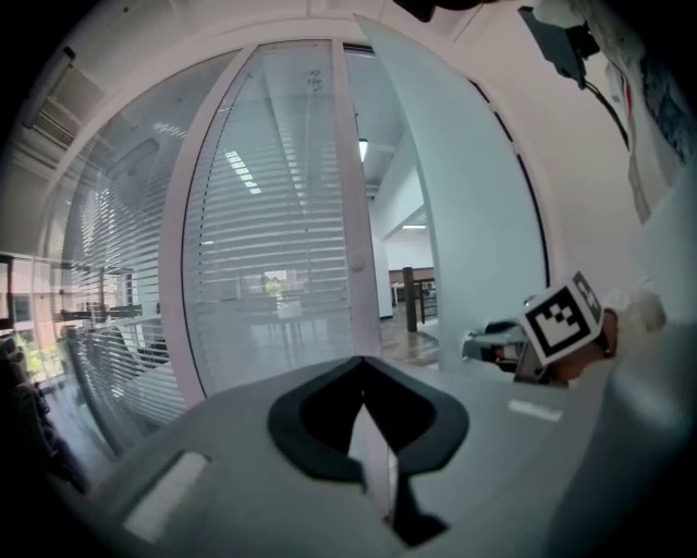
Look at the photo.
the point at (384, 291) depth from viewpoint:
151in
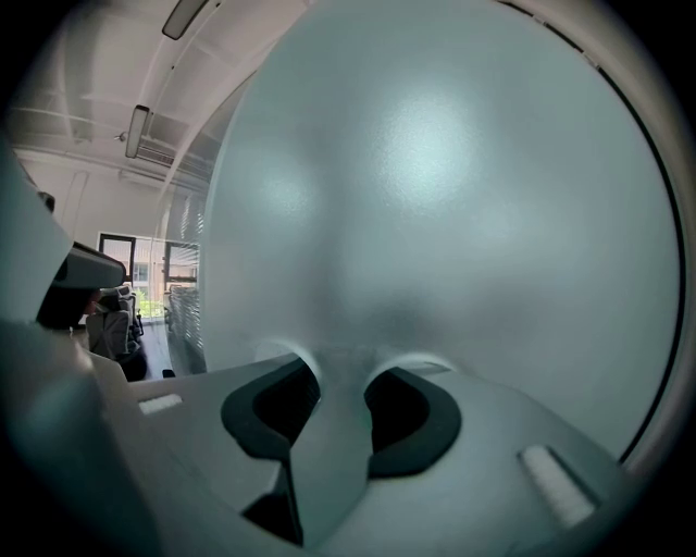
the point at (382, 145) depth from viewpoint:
9in
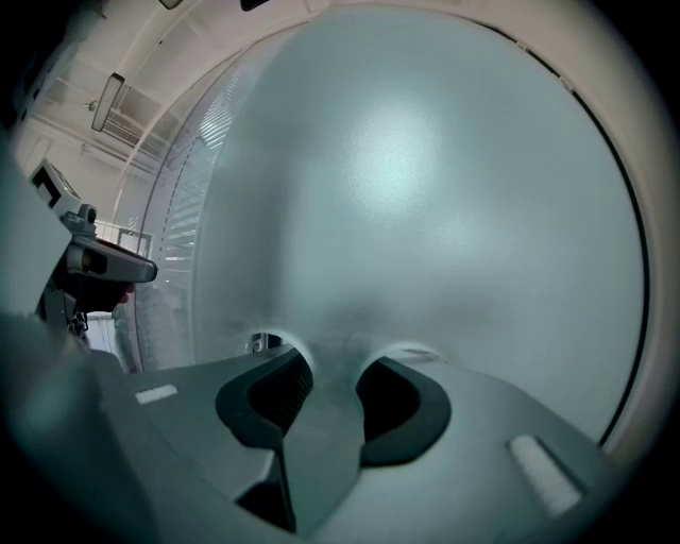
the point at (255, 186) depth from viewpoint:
6in
